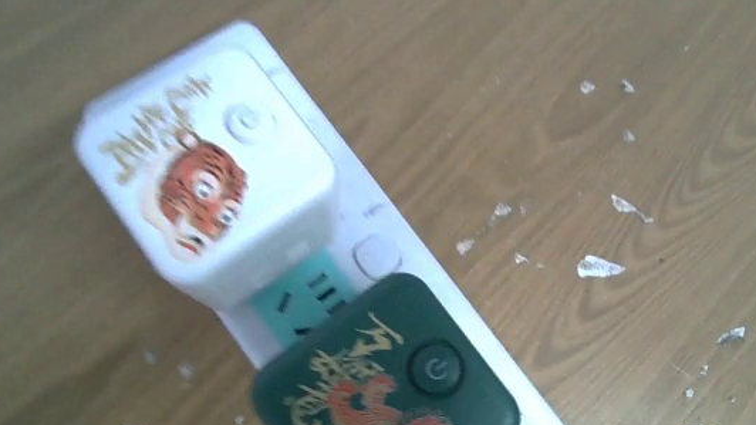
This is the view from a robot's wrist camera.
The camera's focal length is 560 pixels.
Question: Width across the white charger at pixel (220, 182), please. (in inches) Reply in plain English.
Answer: The white charger at pixel (220, 182) is roughly 2.2 inches across.

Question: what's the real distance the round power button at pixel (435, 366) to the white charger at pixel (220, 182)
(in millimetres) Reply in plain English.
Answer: A straight line from the round power button at pixel (435, 366) to the white charger at pixel (220, 182) would be 75 millimetres long.

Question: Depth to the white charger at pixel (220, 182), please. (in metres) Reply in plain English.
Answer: From the lens, the white charger at pixel (220, 182) is about 0.150 metres away.

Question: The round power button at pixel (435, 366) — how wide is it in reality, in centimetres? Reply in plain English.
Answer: The estimated width of the round power button at pixel (435, 366) is 1.4 centimetres.

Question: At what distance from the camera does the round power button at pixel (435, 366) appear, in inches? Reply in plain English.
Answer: The distance from the camera to the round power button at pixel (435, 366) is 5.7 inches.

